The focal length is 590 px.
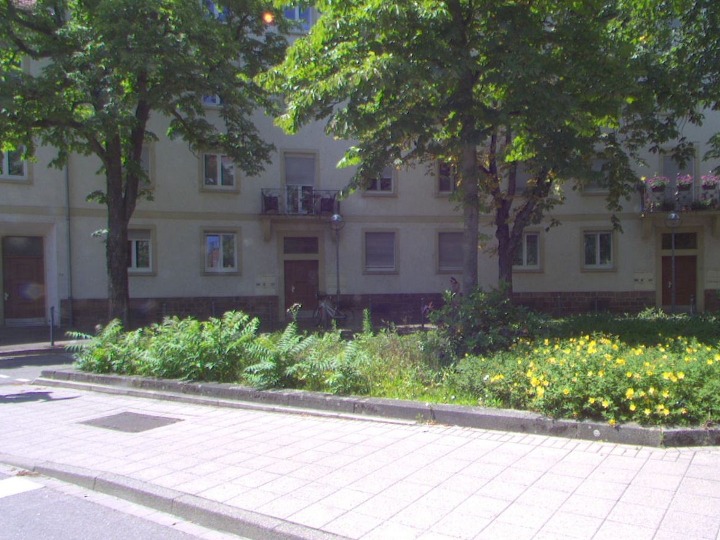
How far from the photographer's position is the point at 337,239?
2356cm

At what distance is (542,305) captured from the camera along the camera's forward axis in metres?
23.7

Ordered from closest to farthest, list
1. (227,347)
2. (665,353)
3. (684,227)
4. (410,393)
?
(665,353) → (410,393) → (227,347) → (684,227)

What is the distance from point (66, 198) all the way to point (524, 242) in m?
17.2

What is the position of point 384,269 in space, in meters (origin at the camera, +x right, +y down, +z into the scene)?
(1.07, -0.02, 24.25)

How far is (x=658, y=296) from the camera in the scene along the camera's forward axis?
22.8 metres

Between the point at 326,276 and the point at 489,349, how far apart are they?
1683 centimetres

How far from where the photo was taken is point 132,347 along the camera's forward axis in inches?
390

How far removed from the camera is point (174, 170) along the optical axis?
900 inches

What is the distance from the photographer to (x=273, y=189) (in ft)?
76.9

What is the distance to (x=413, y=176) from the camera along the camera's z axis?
24186 millimetres

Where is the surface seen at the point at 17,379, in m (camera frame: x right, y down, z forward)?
(-6.13, 1.91, 11.19)

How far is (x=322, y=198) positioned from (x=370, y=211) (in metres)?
1.97

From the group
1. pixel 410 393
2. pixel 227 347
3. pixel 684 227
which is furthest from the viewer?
pixel 684 227

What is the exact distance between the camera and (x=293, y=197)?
82.0ft

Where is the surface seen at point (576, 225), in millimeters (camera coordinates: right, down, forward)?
(8925, -1758, 23548)

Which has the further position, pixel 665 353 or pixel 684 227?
pixel 684 227

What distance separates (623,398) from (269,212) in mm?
19793

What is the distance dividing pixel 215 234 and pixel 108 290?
13.7 feet

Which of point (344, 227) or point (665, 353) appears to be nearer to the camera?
point (665, 353)

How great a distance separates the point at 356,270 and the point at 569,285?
8789 millimetres

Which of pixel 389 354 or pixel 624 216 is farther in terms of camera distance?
pixel 624 216

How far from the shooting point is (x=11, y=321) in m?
21.6
